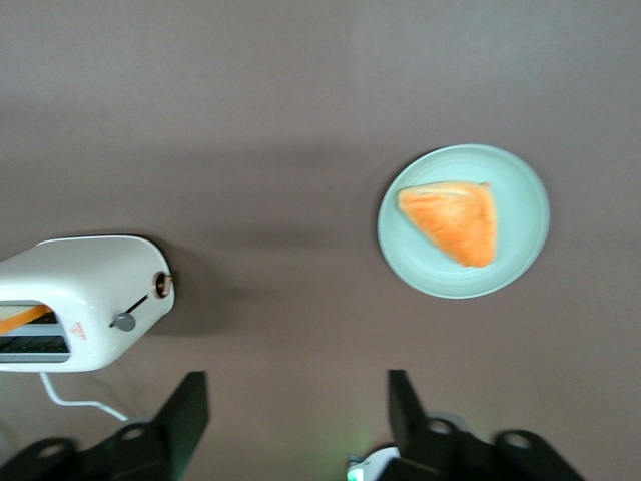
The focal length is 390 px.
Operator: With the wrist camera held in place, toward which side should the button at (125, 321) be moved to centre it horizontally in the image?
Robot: Right.
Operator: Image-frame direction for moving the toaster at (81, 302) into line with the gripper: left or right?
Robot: Right.
